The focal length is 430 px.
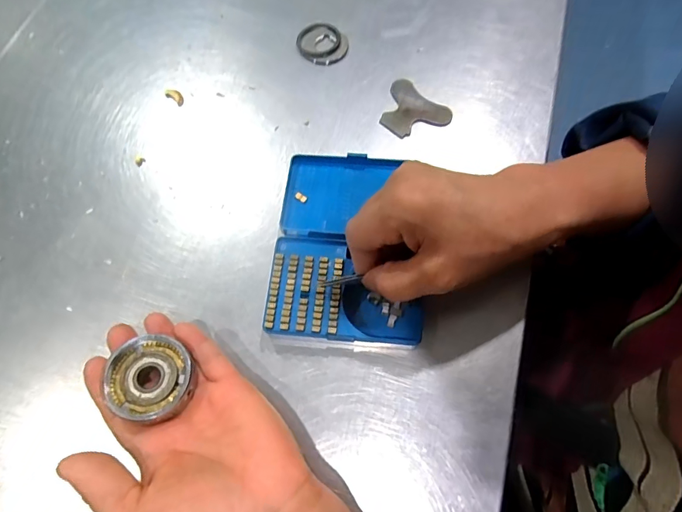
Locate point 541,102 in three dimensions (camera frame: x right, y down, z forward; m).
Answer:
(0.175, -0.133, 0.374)

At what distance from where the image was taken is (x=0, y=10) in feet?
1.396

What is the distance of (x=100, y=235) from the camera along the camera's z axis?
0.331 metres

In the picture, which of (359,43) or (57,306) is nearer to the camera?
(57,306)

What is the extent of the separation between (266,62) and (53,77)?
19.7 centimetres

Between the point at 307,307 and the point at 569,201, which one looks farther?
the point at 307,307

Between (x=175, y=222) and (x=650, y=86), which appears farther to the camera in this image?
(x=650, y=86)

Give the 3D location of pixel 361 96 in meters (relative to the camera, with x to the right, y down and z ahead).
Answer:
(0.018, -0.139, 0.375)

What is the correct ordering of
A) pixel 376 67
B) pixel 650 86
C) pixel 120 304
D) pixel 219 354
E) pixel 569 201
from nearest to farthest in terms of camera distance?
pixel 569 201, pixel 219 354, pixel 120 304, pixel 376 67, pixel 650 86

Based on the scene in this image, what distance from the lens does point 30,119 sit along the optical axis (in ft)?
1.238

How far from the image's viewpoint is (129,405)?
241 millimetres

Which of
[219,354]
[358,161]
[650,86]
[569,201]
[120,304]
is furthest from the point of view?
[650,86]

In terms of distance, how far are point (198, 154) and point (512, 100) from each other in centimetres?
27.4

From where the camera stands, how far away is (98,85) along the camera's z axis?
39.1cm

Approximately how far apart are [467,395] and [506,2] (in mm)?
367

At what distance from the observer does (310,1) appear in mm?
416

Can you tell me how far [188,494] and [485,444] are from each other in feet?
0.590

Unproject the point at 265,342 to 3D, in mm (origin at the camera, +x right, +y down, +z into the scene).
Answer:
(-52, 60, 297)

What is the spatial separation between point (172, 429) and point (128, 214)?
177 mm

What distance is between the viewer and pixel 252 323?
0.304 meters

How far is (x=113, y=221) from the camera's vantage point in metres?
0.337

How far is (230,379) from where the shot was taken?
0.258 metres

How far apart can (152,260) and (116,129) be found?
0.133m
